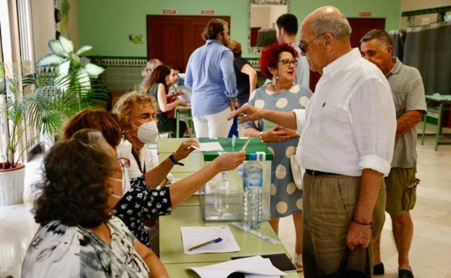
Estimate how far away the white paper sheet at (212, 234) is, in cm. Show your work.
Opposite edges: (182, 240), (235, 239)
True size across the view ≈ 23.0 cm
Size in the image = √((235 − 182)² + (240 − 239)²) = 53 px
Focal length ≈ 440 px
Distance from the camera = focal length × true size ÷ size in the image = 440 × 23.0 ÷ 53 = 190.9 cm
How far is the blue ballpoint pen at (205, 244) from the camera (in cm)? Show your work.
Opposite edges: (187, 250), (222, 238)
True size across the view ≈ 15.2 cm
Size in the image = √((222 − 187)² + (250 − 238)²) = 37 px
Distance from the camera = focal length × true size ÷ size in the image = 440 × 15.2 ÷ 37 = 180.8 cm
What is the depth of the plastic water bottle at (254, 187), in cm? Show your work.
Opposite edges: (252, 153), (252, 229)
True size across the view ≈ 34.6 cm
Size in the image = 229 − 153 = 76 px
Distance from the camera = focal length × true size ÷ size in the image = 440 × 34.6 ÷ 76 = 200.3 cm
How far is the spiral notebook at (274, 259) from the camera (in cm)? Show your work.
Opposite edges: (232, 256), (294, 270)
True size across the view ≈ 24.4 cm
Size in the image = √((294 − 232)² + (270 − 256)²) = 64 px
Distance from the camera = focal length × true size ÷ size in the image = 440 × 24.4 ÷ 64 = 167.8 cm
